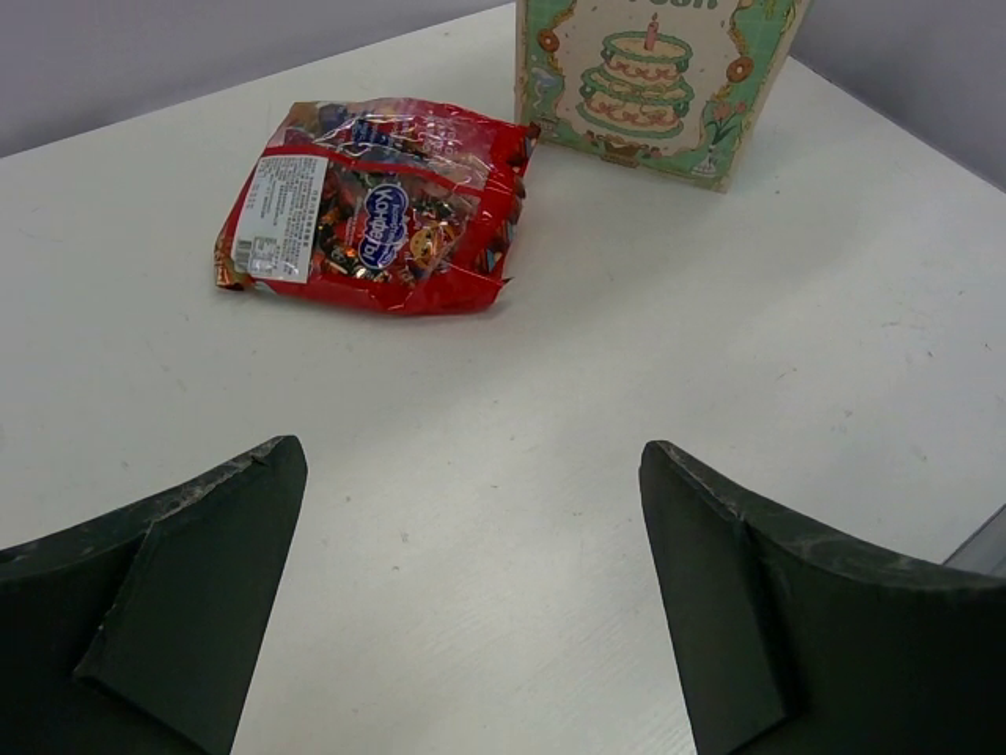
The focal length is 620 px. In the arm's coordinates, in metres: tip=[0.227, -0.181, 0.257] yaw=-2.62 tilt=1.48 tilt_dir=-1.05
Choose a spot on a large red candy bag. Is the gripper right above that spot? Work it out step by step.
Large red candy bag: at (382, 203)
Going straight down, the gripper lands at: (453, 653)
Error right in the image ≈ -0.068 m
Error up in the image ≈ 0.307 m
Image right, in the arm's axes = (cos(yaw), sin(yaw)) = (cos(-2.62), sin(-2.62)) = (-0.867, -0.498)
Image up, in the arm's axes = (-sin(yaw), cos(yaw)) = (0.498, -0.867)
Move = error right · image right + error up · image up = -0.068 · (-0.867, -0.498) + 0.307 · (0.498, -0.867) = (0.212, -0.232) m
Goal = tip + move = (0.227, -0.181) + (0.212, -0.232) = (0.439, -0.413) m
Length of the move = √(0.212² + (-0.232)²) = 0.314 m
Lined up (within 0.02 m)? 0.314 ≥ 0.02, so no
